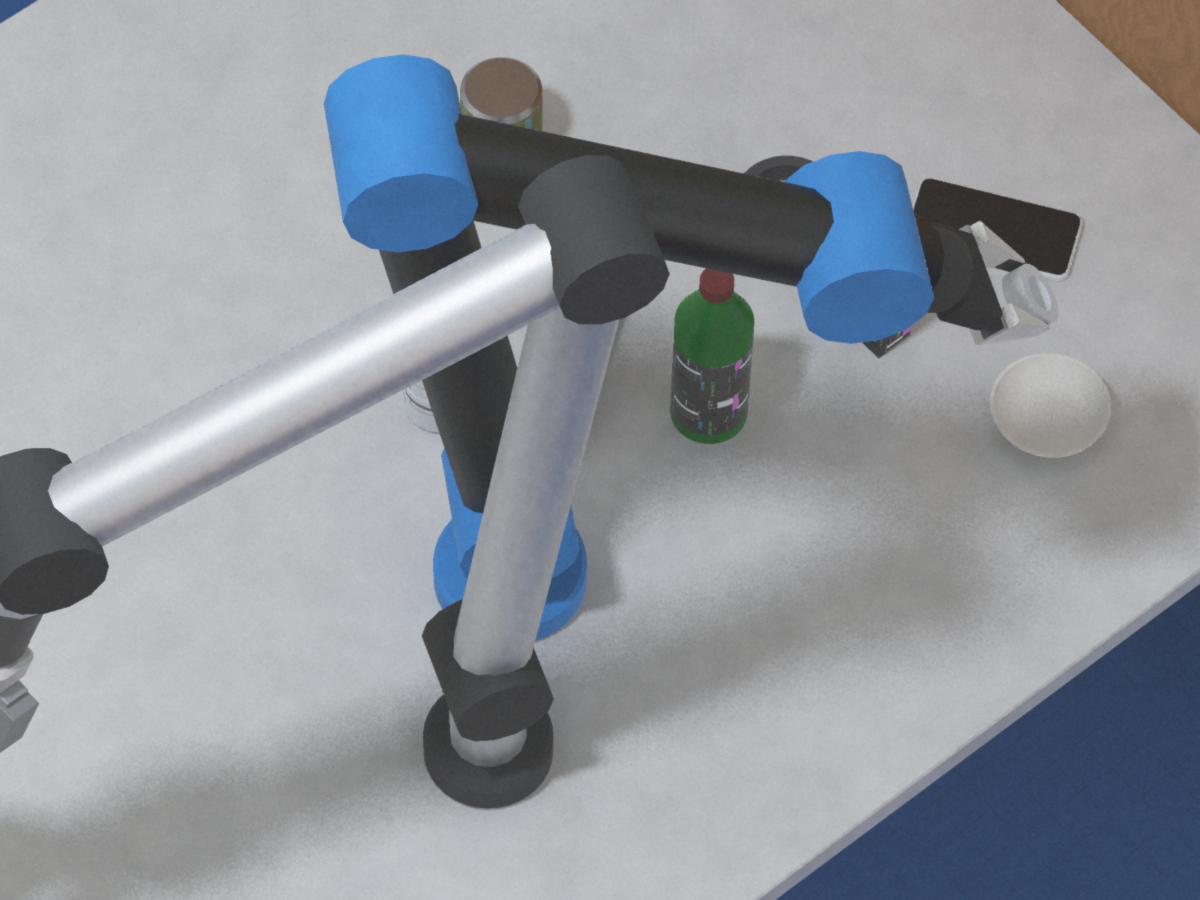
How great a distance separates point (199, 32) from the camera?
4.535 metres

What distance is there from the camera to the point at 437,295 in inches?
138.35

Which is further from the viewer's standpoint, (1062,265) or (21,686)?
(1062,265)

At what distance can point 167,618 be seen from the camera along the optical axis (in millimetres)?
4207

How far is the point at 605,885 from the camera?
4.079 m

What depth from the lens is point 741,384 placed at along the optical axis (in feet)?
13.926

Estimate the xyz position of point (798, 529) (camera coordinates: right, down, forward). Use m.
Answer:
(0.173, 0.069, 4.263)

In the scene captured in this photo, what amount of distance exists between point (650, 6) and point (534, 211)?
1.071 meters

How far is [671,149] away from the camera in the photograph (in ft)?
14.676

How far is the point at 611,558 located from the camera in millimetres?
4245

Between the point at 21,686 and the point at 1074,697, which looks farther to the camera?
the point at 1074,697

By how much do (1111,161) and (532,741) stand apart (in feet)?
2.684

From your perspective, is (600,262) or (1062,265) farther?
(1062,265)

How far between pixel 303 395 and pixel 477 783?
660 mm

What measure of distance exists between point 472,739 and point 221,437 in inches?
22.45

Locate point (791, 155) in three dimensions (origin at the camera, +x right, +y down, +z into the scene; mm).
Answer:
(176, -270, 4472)

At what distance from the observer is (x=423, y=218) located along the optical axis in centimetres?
364.1

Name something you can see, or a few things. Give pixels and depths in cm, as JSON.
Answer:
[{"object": "bottle", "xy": [711, 361], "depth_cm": 419.3}, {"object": "bowl", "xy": [1050, 405], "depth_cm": 432.9}]
